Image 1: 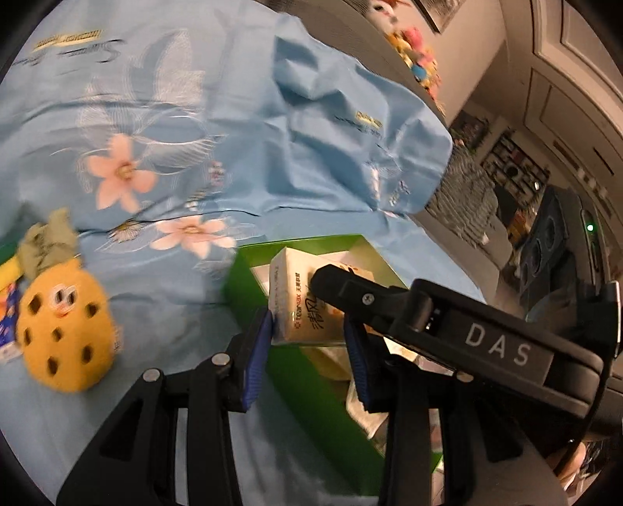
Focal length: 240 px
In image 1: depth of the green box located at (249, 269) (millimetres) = 199
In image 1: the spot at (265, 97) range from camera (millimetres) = 266
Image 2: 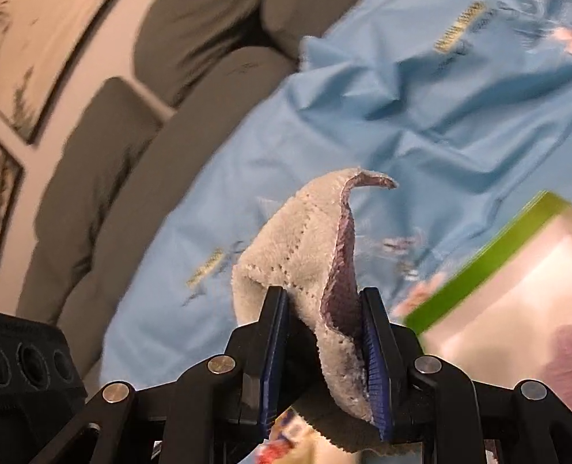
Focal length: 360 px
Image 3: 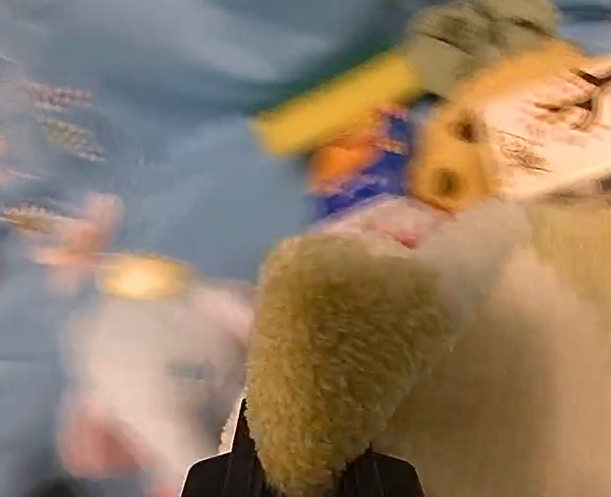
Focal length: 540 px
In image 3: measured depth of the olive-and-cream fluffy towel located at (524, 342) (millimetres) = 108
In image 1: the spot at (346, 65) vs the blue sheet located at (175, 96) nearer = blue sheet located at (175, 96)
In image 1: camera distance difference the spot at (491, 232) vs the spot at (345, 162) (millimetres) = 655
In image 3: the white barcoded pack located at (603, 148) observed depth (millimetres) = 168
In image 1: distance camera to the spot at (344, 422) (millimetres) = 141
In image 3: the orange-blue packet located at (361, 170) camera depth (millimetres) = 267
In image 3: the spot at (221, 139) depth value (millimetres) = 430
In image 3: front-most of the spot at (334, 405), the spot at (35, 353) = spot at (334, 405)
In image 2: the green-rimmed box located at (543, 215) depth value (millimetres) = 284
